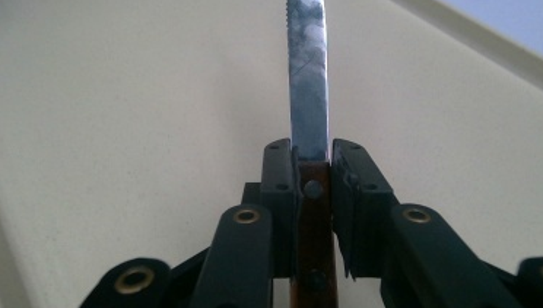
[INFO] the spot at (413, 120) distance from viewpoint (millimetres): 162
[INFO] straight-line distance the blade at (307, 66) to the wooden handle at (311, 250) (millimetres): 52
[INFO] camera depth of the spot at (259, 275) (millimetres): 53
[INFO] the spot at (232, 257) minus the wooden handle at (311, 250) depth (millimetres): -25
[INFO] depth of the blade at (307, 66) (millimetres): 93
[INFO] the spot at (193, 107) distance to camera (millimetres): 169
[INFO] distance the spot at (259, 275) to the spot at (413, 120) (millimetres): 138
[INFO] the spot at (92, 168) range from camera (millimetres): 150
